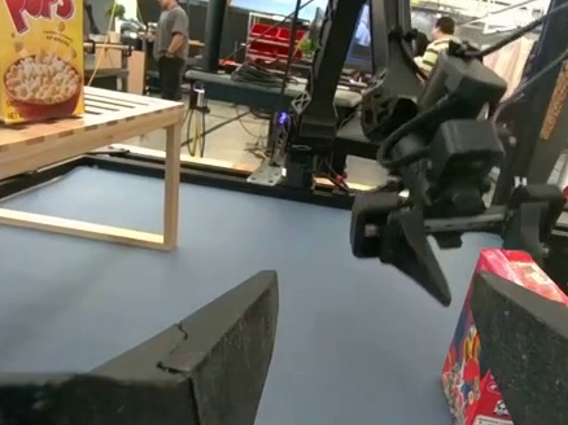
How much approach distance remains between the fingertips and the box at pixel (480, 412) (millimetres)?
120 millimetres
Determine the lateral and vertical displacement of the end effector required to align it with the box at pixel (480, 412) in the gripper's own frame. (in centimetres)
8.4 centimetres right, 16.3 centimetres down
